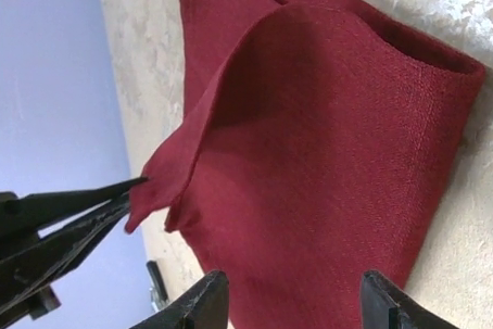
(1) how far is the dark red napkin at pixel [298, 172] in front of gripper along the direction its pointing
(in cm) Answer in JSON.
Solution: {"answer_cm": 10.5}
